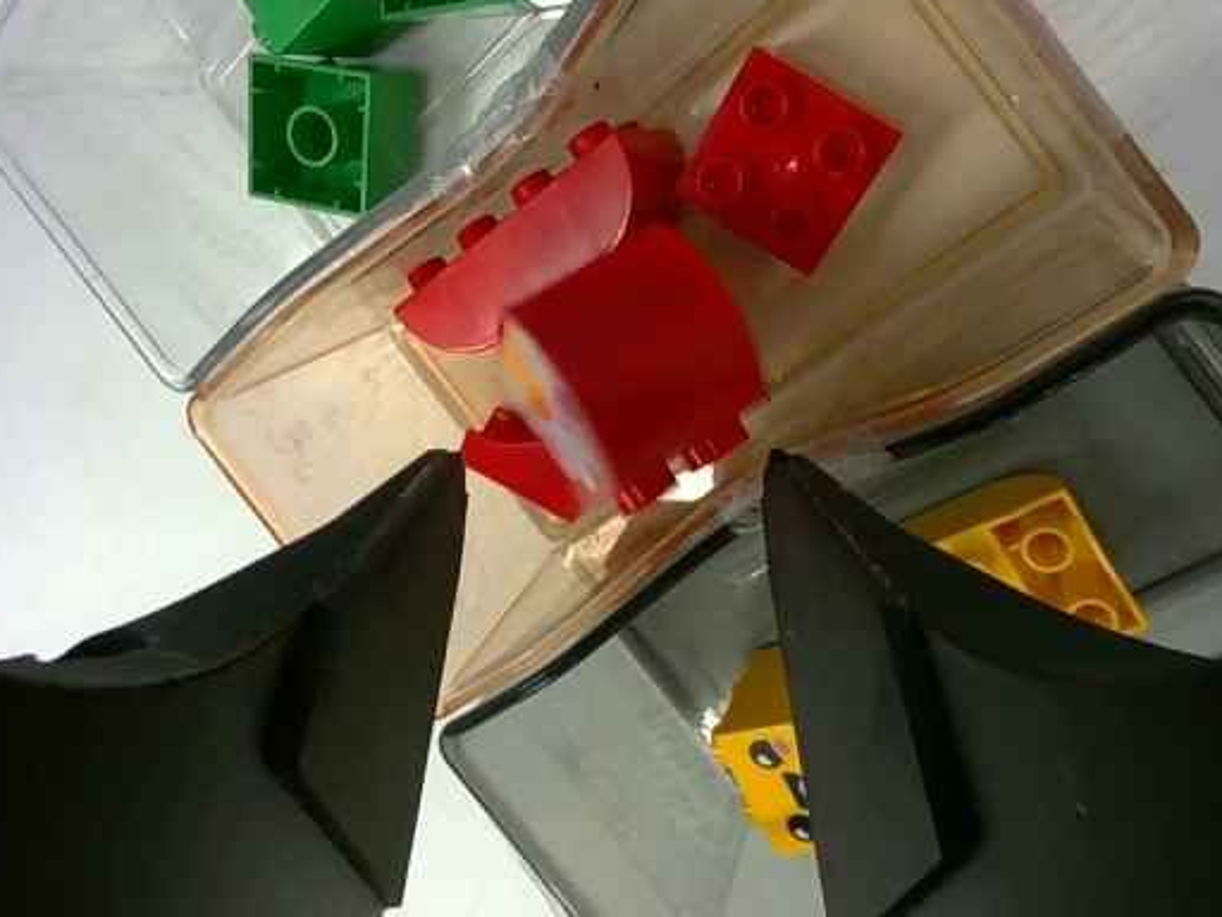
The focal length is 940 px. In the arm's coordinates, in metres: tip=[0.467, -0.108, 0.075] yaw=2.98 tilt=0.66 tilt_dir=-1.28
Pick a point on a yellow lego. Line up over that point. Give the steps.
Yellow lego: at (753, 739)
Going straight down, the gripper lands at: (609, 471)
Offset right in the picture ~ 0.017 m
Offset up in the picture ~ -0.074 m
Picture right, in the arm's axes = (cos(yaw), sin(yaw)) = (cos(2.98), sin(2.98)) = (-0.987, 0.161)
Picture up, in the arm's axes = (-sin(yaw), cos(yaw)) = (-0.161, -0.987)
Move = offset right * picture right + offset up * picture up = 0.017 * (-0.987, 0.161) + (-0.074) * (-0.161, -0.987) = (-0.005, 0.076) m
New position = tip + move = (0.467, -0.108) + (-0.005, 0.076) = (0.462, -0.032) m
Distance to move = sqrt((-0.005)**2 + 0.076**2) = 0.076 m
Already lined up (within 0.02 m)? 0.076 >= 0.02, so no
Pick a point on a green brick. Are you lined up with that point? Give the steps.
Green brick: at (335, 142)
Going straight down, the gripper lands at: (609, 471)
Offset right in the picture ~ -0.079 m
Offset up in the picture ~ 0.047 m
Picture right, in the arm's axes = (cos(yaw), sin(yaw)) = (cos(2.98), sin(2.98)) = (-0.987, 0.161)
Picture up, in the arm's axes = (-sin(yaw), cos(yaw)) = (-0.161, -0.987)
Move = offset right * picture right + offset up * picture up = -0.079 * (-0.987, 0.161) + 0.047 * (-0.161, -0.987) = (0.070, -0.059) m
New position = tip + move = (0.467, -0.108) + (0.070, -0.059) = (0.537, -0.167) m
Distance to move = sqrt(0.070**2 + (-0.059)**2) = 0.092 m
Lined up (within 0.02 m)? 0.092 >= 0.02, so no
